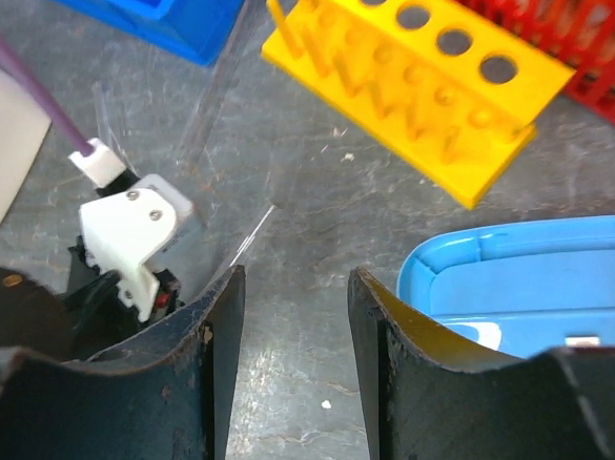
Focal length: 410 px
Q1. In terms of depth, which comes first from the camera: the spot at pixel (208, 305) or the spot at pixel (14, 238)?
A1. The spot at pixel (208, 305)

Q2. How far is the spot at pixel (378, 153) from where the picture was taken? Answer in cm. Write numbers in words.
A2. Thirty-four centimetres

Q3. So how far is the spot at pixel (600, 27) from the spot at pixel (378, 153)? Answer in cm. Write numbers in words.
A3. Sixteen centimetres

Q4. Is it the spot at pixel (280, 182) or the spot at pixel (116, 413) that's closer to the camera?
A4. The spot at pixel (116, 413)

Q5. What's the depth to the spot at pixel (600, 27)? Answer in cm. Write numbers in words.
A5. Twenty-three centimetres

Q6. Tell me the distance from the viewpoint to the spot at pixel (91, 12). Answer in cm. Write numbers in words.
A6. Forty-three centimetres

